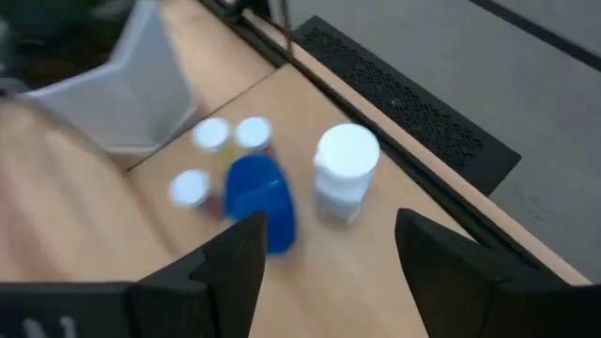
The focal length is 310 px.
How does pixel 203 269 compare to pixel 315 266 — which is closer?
pixel 203 269

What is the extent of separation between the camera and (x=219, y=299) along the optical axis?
6.2cm

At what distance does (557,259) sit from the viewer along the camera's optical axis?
267mm

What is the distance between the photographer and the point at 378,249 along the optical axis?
24.9cm

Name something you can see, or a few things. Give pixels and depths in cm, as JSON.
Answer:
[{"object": "rounded blue bottle", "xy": [258, 199], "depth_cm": 17.7}, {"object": "white bottle", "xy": [346, 171], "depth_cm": 18.6}]

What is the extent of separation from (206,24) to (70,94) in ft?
0.81

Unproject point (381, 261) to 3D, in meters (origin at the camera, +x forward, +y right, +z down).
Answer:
(0.245, 0.063, 0.074)

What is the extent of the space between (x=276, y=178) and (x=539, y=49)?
1.75 meters

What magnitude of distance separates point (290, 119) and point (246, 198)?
0.467 feet

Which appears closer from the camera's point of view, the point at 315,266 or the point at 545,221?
the point at 315,266

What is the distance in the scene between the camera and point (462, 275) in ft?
0.22

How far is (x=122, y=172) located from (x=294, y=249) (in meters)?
0.23

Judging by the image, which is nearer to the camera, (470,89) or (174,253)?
(174,253)

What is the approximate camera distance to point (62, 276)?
307 millimetres

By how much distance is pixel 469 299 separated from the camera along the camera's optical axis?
66 mm

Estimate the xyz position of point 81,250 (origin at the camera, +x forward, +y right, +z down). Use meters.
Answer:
(0.317, -0.233, 0.084)

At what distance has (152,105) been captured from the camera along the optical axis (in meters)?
0.29

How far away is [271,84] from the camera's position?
0.32 metres
